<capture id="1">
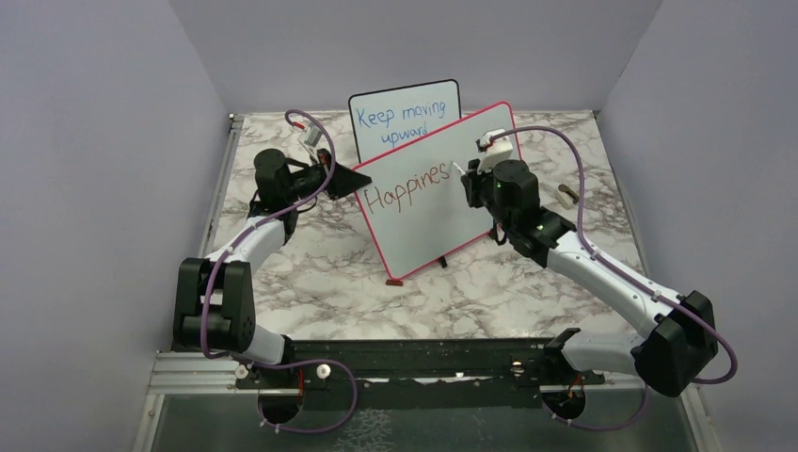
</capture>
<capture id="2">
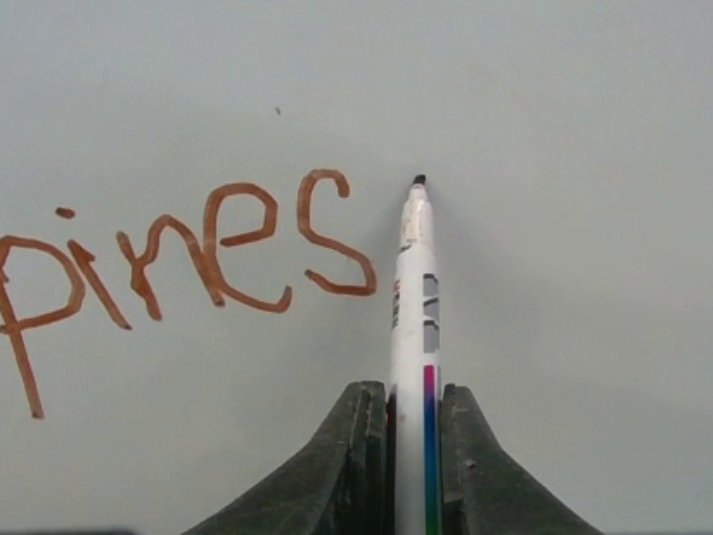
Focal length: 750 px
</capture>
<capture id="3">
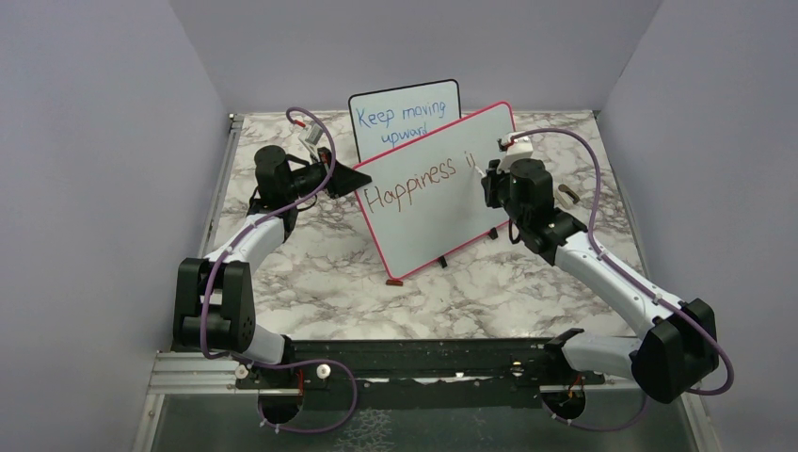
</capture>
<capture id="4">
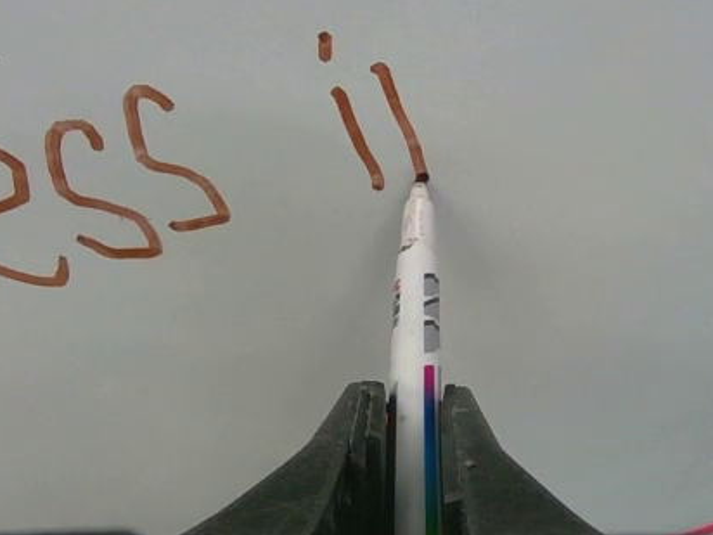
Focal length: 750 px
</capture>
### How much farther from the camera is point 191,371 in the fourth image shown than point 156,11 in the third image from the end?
3.9 centimetres.

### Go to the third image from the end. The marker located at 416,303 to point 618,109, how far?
Approximately 8.5 centimetres.

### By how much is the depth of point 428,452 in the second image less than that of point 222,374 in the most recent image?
10.4 centimetres.

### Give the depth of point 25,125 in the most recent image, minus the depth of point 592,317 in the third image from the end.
-3.6 centimetres.

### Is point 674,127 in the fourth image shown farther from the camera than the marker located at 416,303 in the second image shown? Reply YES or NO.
YES.

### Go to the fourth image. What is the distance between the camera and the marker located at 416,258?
Approximately 17.0 centimetres.

